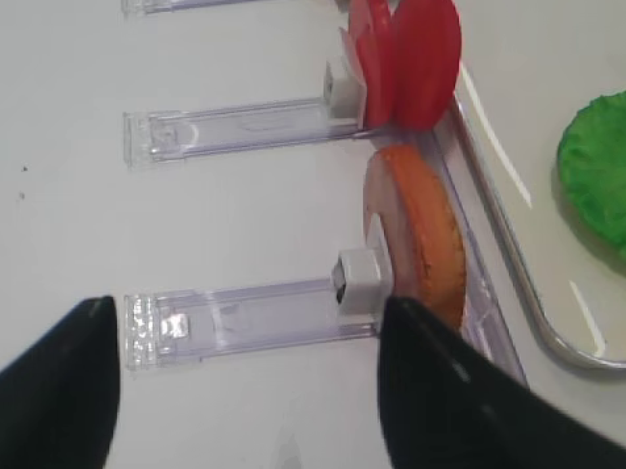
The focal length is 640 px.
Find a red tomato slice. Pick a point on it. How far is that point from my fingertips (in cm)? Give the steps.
Where the fingertips would meet: at (248, 321), depth ≈ 12.1 cm
Red tomato slice: at (424, 24), depth ≈ 34.2 cm
Forward = object depth − fingertip depth = 34.2 − 12.1 = 22.1 cm
Right of the fingertips ≈ 9.4 cm
Down from the fingertips ≈ -10.6 cm
Straight-line distance = √(forward² + right² + down²) = √(22.1² + 9.4² + (-10.6)²) = 26.3 cm
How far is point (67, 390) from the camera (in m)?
0.091
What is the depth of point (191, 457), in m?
0.292
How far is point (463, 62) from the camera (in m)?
0.423
